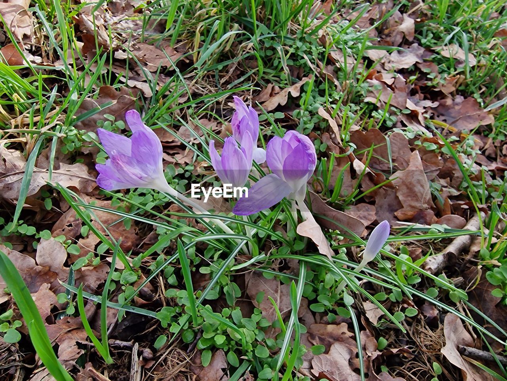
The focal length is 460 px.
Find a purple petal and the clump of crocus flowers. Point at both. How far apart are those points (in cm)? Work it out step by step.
Purple petal: pixel (262, 195), depth ≈ 25.9 cm
Clump of crocus flowers: pixel (228, 168), depth ≈ 26.0 cm
Gap in the image plane ≈ 2.5 cm
Depth gap = 26.0 - 25.9 = 0.1 cm
Total distance = √(gap in the image plane² + depth gap²) = √(2.5² + 0.1²) = 2.5 cm
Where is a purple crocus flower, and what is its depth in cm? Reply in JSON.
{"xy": [283, 176], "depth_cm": 26.1}
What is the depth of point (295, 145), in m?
0.257
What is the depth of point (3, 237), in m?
0.338
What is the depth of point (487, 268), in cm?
35.6
